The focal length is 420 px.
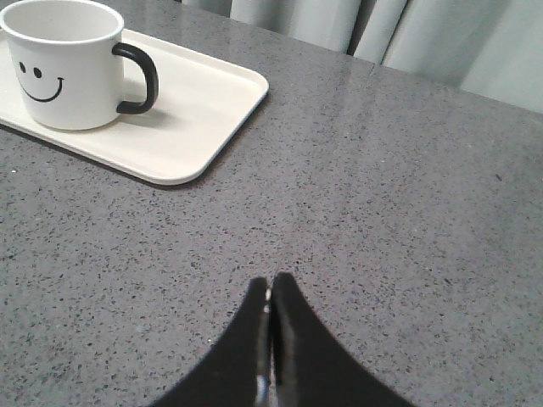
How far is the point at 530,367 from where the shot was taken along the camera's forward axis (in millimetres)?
278

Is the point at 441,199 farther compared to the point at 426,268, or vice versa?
the point at 441,199

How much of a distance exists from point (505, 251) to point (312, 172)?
0.176 m

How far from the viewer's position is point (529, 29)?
1.719 feet

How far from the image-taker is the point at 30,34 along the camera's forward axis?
0.373 meters

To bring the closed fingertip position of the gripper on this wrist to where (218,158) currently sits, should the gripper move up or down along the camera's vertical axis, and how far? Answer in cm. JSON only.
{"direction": "up", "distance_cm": 6.4}

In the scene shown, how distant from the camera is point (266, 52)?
0.568m

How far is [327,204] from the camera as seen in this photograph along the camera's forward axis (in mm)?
364

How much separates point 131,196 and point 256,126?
15.6 centimetres

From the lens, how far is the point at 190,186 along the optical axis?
35.3cm

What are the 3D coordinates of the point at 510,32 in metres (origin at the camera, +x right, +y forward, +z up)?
(0.309, 0.539, 0.206)

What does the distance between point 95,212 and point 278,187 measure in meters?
0.151

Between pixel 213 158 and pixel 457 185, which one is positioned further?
pixel 457 185

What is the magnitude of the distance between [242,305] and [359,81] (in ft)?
1.631

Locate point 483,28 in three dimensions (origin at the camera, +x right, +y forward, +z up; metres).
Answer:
(0.280, 0.550, 0.216)

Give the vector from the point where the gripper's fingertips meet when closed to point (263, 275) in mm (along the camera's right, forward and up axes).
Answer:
(-7, 182, -27)

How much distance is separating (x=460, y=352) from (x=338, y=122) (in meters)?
0.267

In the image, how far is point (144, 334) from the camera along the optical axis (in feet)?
0.834

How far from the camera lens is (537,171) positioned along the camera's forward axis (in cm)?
45.4

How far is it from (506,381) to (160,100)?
1.256 ft

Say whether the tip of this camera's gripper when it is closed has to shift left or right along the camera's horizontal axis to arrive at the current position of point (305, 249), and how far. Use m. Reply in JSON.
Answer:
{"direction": "right", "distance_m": 0.025}

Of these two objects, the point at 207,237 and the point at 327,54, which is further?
the point at 327,54

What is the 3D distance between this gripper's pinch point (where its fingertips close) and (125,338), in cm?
17.0

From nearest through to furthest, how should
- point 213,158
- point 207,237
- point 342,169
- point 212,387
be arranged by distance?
1. point 212,387
2. point 207,237
3. point 213,158
4. point 342,169

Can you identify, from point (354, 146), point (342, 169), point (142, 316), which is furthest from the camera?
point (354, 146)

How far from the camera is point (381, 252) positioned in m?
0.332

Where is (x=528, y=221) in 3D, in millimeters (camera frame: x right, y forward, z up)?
(239, 389, -26)
